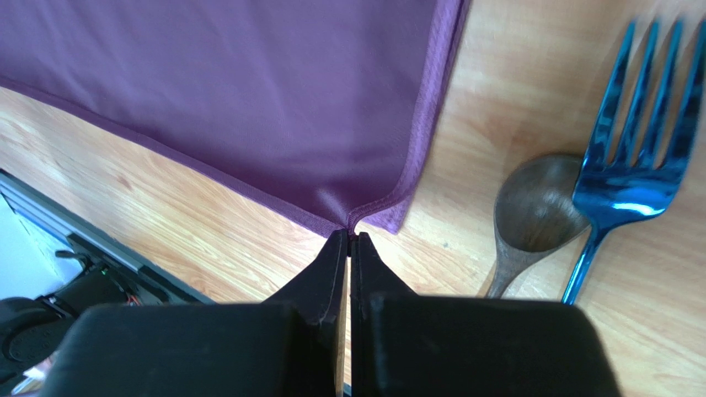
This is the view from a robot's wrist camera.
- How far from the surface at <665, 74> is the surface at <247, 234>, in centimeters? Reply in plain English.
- The direct distance between the surface at <247, 234> and the surface at <665, 74> works out to 23.9 cm.
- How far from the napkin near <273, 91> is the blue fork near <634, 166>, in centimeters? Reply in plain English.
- The direct distance between the blue fork near <634, 166> and the napkin near <273, 91> works out to 14.9 cm.
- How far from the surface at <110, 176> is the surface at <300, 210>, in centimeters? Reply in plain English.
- The direct distance between the surface at <300, 210> and the surface at <110, 176> works out to 23.2 cm.
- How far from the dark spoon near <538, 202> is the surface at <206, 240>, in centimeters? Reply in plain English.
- The direct distance between the surface at <206, 240> and the dark spoon near <538, 202> works out to 26.1 cm.
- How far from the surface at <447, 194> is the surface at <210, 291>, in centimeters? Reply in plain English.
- The direct distance between the surface at <210, 291> and the surface at <447, 194> works out to 28.8 cm.
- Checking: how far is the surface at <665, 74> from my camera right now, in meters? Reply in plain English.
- The camera sees the surface at <665, 74> at a depth of 0.097 m.
